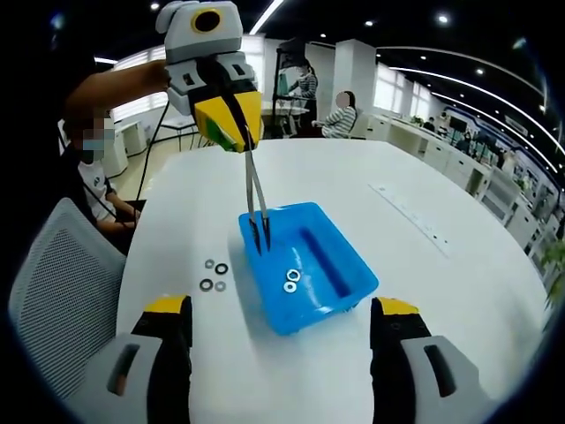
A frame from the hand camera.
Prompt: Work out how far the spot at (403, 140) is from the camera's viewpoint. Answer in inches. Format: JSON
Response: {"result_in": 102.7}

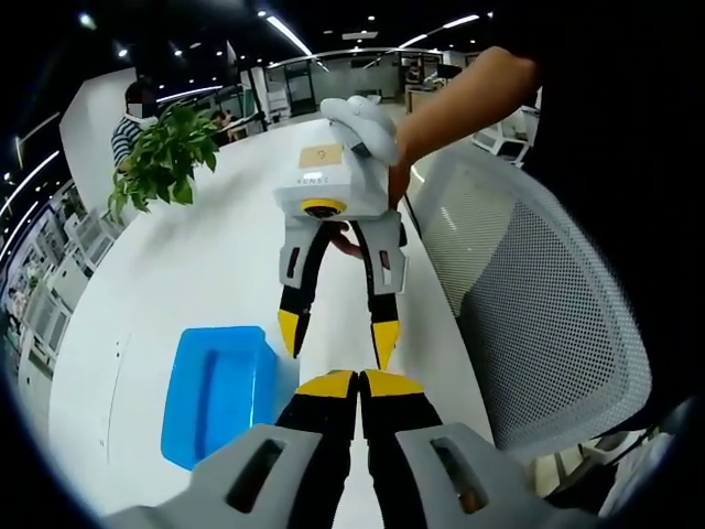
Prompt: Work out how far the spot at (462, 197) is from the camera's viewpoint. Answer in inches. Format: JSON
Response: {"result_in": 12.9}

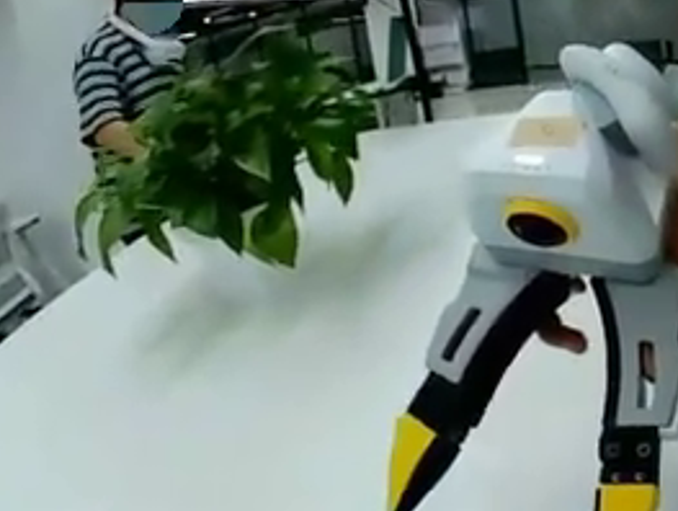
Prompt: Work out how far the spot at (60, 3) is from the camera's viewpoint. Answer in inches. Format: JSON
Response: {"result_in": 110.3}

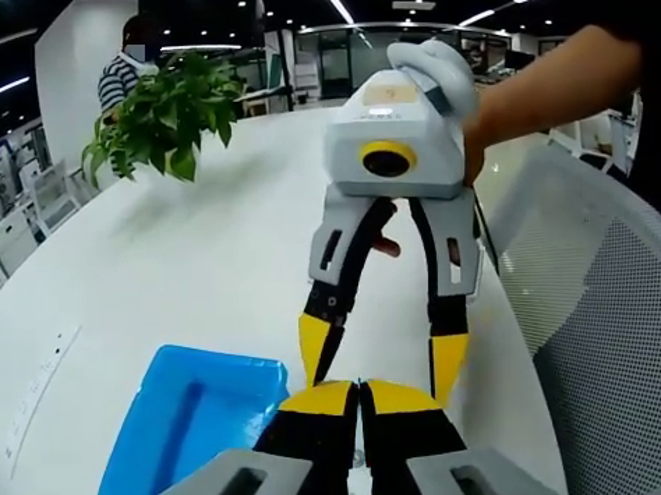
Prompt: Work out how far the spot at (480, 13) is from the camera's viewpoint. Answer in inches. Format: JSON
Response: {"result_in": 147.8}

